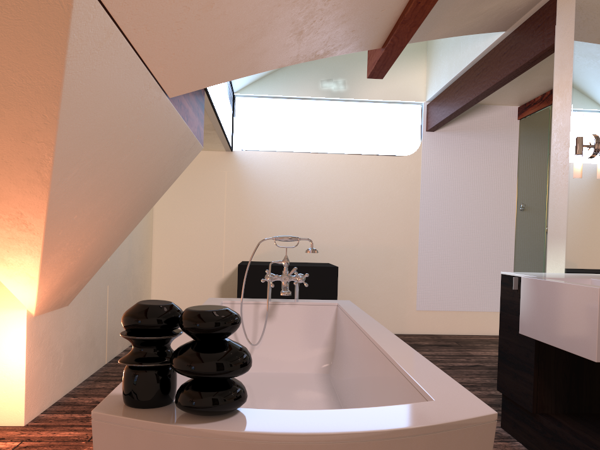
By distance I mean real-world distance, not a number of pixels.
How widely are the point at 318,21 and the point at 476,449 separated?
1.80 m

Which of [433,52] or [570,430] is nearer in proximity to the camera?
[570,430]

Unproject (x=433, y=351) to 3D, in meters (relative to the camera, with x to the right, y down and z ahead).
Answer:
(1.23, 1.16, 5.08)

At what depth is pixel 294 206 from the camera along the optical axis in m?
5.96

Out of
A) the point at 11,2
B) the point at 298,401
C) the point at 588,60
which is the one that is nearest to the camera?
the point at 11,2

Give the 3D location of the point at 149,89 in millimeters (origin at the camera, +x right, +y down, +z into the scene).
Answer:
(-544, -491, 2063)

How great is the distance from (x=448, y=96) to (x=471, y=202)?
1.29 meters

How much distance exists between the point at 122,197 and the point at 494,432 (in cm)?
215

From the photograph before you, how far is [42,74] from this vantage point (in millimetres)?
1486

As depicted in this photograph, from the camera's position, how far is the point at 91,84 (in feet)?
5.43

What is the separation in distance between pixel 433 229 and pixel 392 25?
11.5 feet

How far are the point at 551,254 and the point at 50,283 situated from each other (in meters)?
2.72

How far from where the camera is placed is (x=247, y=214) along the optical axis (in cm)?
593

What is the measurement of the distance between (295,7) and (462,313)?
4686 millimetres

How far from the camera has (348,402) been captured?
2272 millimetres

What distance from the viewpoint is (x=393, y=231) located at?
6.01 m

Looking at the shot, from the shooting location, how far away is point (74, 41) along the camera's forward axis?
56.0 inches

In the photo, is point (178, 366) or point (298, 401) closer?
point (178, 366)

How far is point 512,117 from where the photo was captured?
6139mm

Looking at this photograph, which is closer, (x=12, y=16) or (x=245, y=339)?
(x=12, y=16)

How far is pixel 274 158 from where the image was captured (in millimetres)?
5976

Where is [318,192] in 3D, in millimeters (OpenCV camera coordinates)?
(203, -348, 5982)

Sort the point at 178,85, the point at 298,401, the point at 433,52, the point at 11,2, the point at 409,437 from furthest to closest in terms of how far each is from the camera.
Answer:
the point at 433,52 → the point at 298,401 → the point at 178,85 → the point at 11,2 → the point at 409,437
